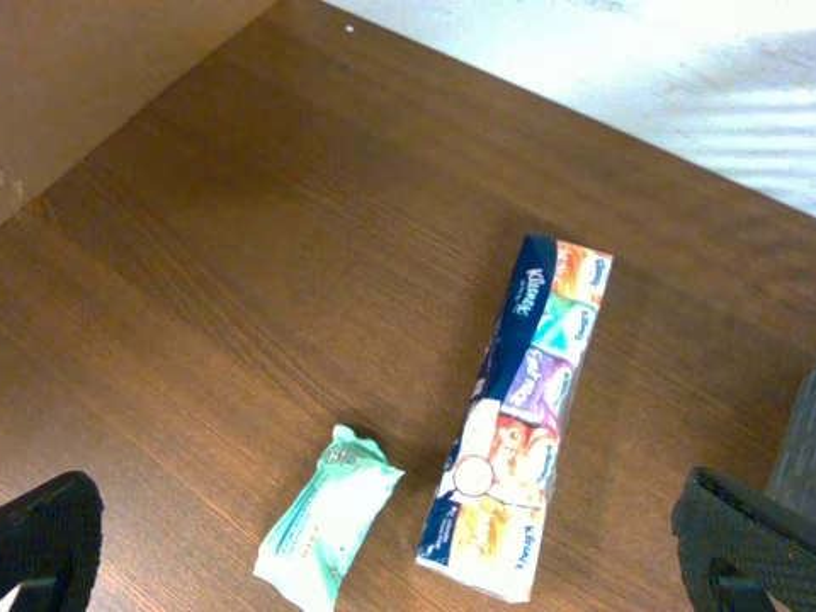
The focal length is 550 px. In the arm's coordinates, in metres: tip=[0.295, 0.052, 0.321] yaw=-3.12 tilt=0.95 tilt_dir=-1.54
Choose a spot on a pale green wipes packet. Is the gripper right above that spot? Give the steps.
Pale green wipes packet: at (311, 543)
Where the gripper would land: (410, 581)
Offset right in the image ≈ -0.067 m
Offset up in the image ≈ 0.021 m
Image right, in the arm's axes = (cos(yaw), sin(yaw)) = (cos(-3.12), sin(-3.12)) = (-1.000, -0.022)
Image up, in the arm's axes = (-sin(yaw), cos(yaw)) = (0.022, -1.000)
Move = offset right · image right + offset up · image up = -0.067 · (-1.000, -0.022) + 0.021 · (0.022, -1.000) = (0.067, -0.020) m
Target = tip + move = (0.295, 0.052) + (0.067, -0.020) = (0.362, 0.032) m
Distance to move = √(0.067² + (-0.020)²) = 0.070 m
Lined up (within 0.02 m)? 0.070 ≥ 0.02, so no
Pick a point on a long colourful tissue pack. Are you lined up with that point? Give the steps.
Long colourful tissue pack: at (488, 507)
Where the gripper would land: (410, 581)
Offset right in the image ≈ 0.050 m
Offset up in the image ≈ 0.042 m
Image right, in the arm's axes = (cos(yaw), sin(yaw)) = (cos(-3.12), sin(-3.12)) = (-1.000, -0.022)
Image up, in the arm's axes = (-sin(yaw), cos(yaw)) = (0.022, -1.000)
Move = offset right · image right + offset up · image up = 0.050 · (-1.000, -0.022) + 0.042 · (0.022, -1.000) = (-0.049, -0.043) m
Target = tip + move = (0.295, 0.052) + (-0.049, -0.043) = (0.246, 0.009) m
Distance to move = √((-0.049)² + (-0.043)²) = 0.065 m
Lined up (within 0.02 m)? 0.065 ≥ 0.02, so no
